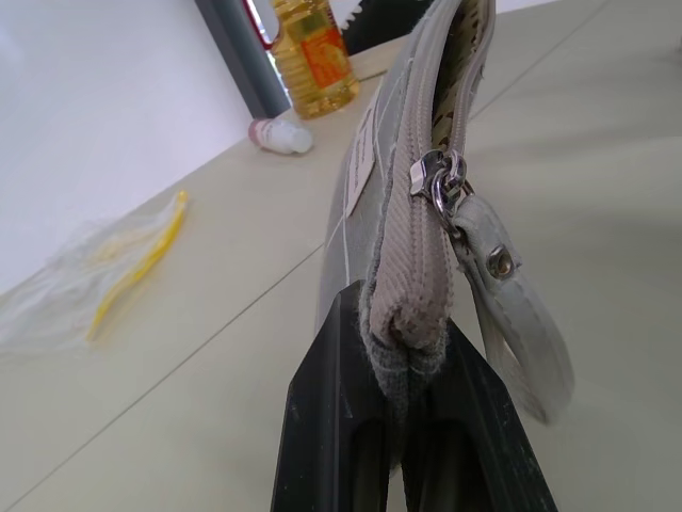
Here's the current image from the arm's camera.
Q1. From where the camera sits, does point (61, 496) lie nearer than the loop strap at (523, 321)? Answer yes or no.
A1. no

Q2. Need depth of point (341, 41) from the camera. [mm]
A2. 536 mm

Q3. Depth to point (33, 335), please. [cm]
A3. 36.7 cm

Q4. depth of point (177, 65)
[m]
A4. 0.818 m

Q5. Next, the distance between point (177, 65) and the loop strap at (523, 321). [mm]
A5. 907 mm

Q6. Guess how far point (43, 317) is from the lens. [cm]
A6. 38.7 cm

